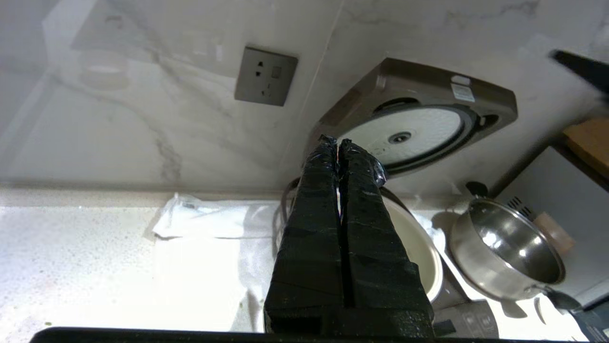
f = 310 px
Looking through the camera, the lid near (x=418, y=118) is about 42 centimeters away.
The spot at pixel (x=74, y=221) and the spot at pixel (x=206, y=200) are 23 centimeters apart.
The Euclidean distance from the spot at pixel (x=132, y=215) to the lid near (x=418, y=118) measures 53 centimeters.
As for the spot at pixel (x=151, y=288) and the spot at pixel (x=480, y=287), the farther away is the spot at pixel (x=480, y=287).
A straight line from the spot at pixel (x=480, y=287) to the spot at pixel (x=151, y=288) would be 72 centimeters long.
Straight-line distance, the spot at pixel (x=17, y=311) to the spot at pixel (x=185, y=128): 35 centimeters.
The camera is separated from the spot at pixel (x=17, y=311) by 43 centimeters.
